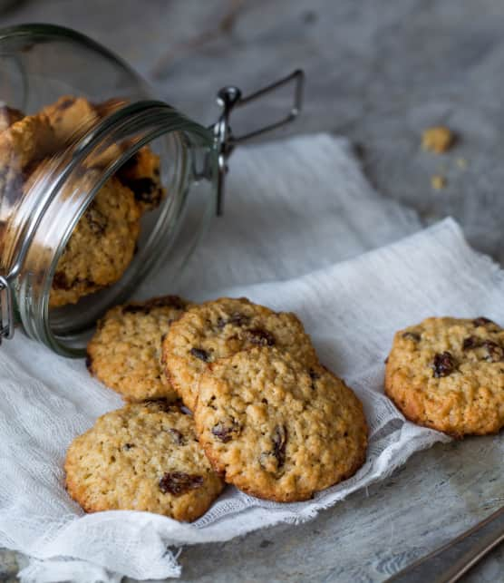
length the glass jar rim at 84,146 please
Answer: 10.7 centimetres
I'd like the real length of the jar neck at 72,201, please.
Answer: 10.6 centimetres
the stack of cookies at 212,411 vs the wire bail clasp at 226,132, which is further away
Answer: The wire bail clasp
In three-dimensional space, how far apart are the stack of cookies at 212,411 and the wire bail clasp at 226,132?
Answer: 14.4 centimetres
